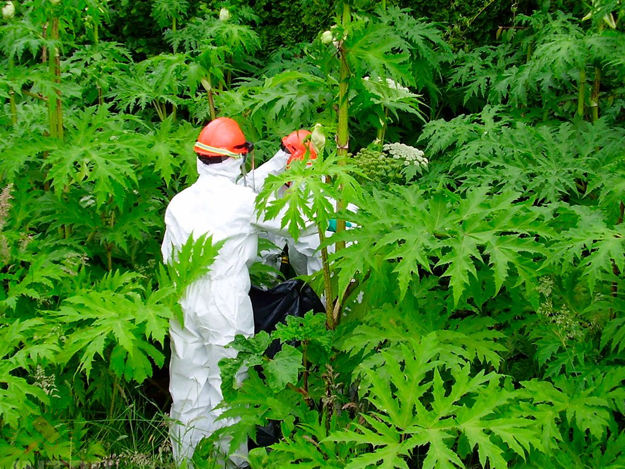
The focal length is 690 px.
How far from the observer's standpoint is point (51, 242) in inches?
139

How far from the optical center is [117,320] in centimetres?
293

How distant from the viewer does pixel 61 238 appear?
3.76 meters

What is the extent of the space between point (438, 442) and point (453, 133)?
7.18 ft

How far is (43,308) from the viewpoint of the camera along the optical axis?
3527mm

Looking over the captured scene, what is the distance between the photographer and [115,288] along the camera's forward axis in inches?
128

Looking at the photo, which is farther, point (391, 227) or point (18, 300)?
point (18, 300)

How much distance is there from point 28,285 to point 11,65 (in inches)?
55.0

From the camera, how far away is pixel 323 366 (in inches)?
117

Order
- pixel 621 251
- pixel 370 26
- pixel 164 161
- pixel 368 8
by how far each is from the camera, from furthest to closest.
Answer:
pixel 368 8 > pixel 164 161 > pixel 370 26 > pixel 621 251

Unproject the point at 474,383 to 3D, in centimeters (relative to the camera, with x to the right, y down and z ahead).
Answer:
(57, 53, 245)

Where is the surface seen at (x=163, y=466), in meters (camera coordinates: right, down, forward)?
(-0.69, 1.08, 3.22)

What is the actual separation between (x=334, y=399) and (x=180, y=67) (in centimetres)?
221

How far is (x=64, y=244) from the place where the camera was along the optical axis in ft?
11.9

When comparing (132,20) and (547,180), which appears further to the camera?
(132,20)

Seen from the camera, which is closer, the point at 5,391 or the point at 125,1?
the point at 5,391

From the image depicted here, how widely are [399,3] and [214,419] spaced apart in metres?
3.84

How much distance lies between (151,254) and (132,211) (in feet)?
1.27

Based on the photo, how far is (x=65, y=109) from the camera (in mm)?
4784

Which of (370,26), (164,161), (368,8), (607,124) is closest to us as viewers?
(370,26)

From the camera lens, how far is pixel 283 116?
387 centimetres

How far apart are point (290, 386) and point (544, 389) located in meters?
1.07

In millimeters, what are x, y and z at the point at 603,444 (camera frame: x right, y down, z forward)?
(1122, 810, 2667)
